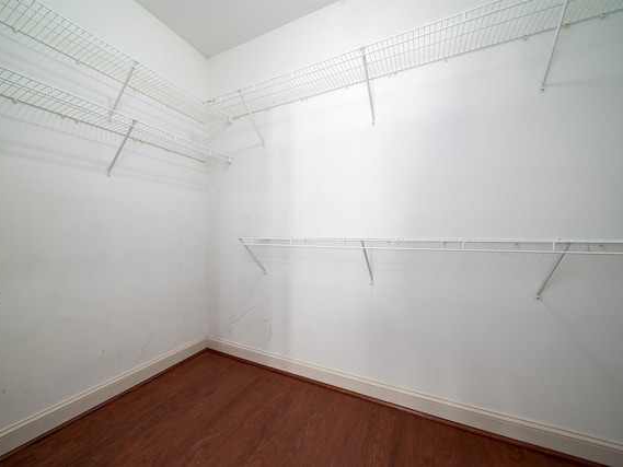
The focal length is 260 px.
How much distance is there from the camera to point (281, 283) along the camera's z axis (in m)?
1.91

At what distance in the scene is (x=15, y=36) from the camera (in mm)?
1237

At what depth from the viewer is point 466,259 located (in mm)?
1425

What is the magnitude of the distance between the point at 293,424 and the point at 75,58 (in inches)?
93.3

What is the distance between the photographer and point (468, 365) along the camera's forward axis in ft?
4.62

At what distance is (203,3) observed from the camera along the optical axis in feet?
5.72

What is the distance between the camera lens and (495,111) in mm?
1358

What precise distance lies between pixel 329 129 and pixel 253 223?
889mm

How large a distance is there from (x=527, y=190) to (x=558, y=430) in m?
1.16

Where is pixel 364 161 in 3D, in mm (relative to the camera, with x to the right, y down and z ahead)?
(329, -455, 1638)

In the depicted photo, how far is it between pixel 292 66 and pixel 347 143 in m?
0.74

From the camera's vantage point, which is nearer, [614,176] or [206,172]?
[614,176]

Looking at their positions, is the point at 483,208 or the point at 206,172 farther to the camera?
the point at 206,172

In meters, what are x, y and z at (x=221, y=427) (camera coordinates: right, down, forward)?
(-0.49, 1.05, 1.40)

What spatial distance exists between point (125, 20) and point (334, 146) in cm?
157

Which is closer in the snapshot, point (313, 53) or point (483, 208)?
point (483, 208)

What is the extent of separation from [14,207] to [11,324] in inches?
22.1

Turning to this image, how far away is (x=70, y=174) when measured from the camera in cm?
141

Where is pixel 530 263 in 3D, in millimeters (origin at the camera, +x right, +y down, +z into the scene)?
(1091, 147, 1313)

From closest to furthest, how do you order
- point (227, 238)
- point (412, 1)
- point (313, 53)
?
point (412, 1), point (313, 53), point (227, 238)

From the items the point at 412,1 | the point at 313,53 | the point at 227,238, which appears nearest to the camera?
the point at 412,1

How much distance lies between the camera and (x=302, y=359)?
1.84 m

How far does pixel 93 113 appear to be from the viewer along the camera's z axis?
1.31 meters
